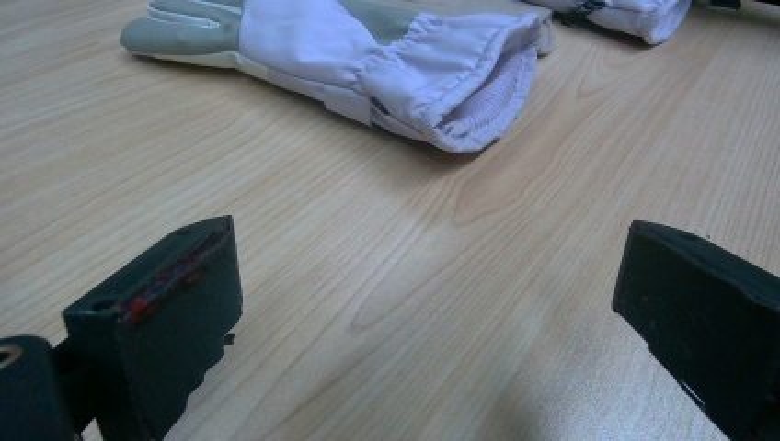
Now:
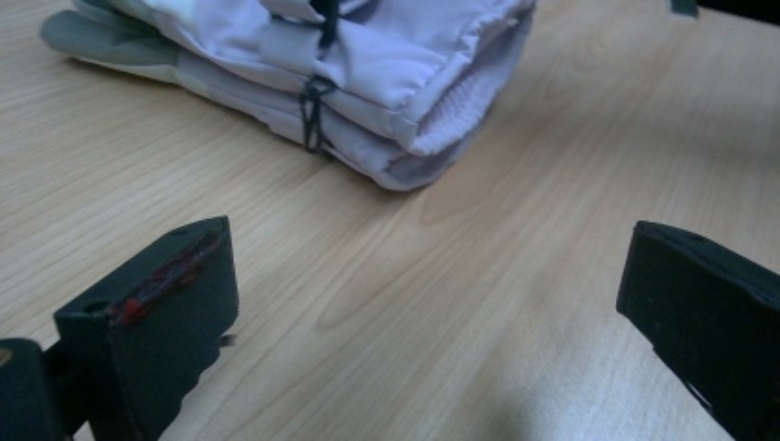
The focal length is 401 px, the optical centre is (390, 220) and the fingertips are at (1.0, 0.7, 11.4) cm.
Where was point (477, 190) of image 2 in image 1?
[509, 190]
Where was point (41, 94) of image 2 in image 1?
[111, 95]
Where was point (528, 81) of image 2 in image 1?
[559, 80]
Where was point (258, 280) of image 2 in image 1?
[294, 280]
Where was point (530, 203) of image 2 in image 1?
[564, 204]
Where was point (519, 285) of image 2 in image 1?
[554, 288]
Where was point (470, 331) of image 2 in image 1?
[504, 334]
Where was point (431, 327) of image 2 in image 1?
[464, 330]
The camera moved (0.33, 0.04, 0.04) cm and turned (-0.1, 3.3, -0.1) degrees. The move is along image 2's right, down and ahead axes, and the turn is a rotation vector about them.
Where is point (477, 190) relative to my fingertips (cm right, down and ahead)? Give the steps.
Same point in image 1: (509, 190)
Lens distortion: small
Corrected for the turn = (509, 190) rotated by (0.1, -3.3, 0.1) degrees = (484, 190)
Shift in x = 484 − 477 = 7 px, too small to triangulate
Depth by eye ≈ 17.7 cm
Right of the camera = (x − centre x) × depth / focal length = (477 − 390) × 17.7 / 401 = 3.8 cm
Down from the camera = (y − centre y) × depth / focal length = (190 − 220) × 17.7 / 401 = -1.3 cm
Offset = (right, down, depth) − fingertips = (3.8, -1.3, 17.7) − (1.0, 0.7, 11.4) = (2.8, -2.0, 6.3) cm
Is that point where the fingertips would close? no
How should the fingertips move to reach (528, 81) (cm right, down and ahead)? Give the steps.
Same point in image 1: (559, 80)
Lens distortion: small
Corrected for the turn = (559, 80) rotated by (0.1, -3.3, 0.1) degrees = (533, 83)
Shift in x = 533 − 528 = 5 px, too small to triangulate
Depth by eye ≈ 24.3 cm
Right of the camera ≈ 8.5 cm
Down from the camera ≈ -8.5 cm
Offset = (right, down, depth) − fingertips = (8.5, -8.5, 24.3) − (1.0, 0.7, 11.4) = (7.5, -9.2, 12.9) cm
Is that point where the fingertips would close? no
